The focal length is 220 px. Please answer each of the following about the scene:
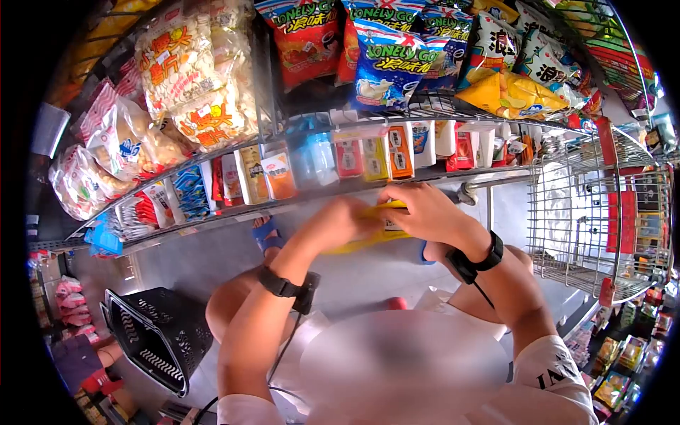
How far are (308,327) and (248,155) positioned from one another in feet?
1.601

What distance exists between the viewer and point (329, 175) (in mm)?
574

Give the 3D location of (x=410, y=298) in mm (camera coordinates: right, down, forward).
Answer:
(212, 316, 811)

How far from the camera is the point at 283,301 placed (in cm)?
27.8

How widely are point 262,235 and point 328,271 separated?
28.7 cm

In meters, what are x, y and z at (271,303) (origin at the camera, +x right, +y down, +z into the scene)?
(-0.115, 0.113, 0.262)

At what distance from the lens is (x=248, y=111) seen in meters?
0.314

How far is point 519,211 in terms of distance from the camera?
2.868 ft

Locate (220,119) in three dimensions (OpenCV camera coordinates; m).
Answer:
(-0.201, -0.146, 0.249)

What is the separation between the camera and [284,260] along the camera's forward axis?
0.277 metres

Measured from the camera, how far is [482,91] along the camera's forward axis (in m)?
0.354

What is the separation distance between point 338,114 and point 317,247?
39.4 cm

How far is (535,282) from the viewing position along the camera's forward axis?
26.5 centimetres

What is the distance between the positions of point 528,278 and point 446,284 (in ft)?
1.893

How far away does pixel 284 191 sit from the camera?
1.969ft

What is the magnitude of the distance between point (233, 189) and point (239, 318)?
0.444 metres

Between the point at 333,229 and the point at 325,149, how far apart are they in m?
0.309

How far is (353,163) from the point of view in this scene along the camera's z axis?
602mm
